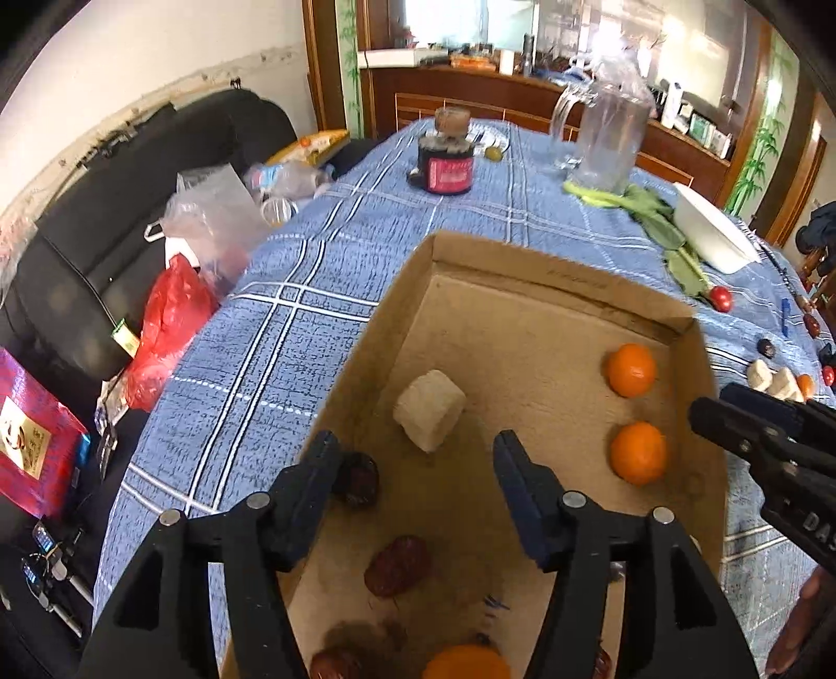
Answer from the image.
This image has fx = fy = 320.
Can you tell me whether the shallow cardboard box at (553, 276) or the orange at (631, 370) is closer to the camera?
the orange
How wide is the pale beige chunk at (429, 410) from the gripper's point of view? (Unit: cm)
3 cm
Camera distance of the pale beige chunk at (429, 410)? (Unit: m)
0.14 m
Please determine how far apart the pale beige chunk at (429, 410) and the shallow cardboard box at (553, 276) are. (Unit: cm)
13 cm
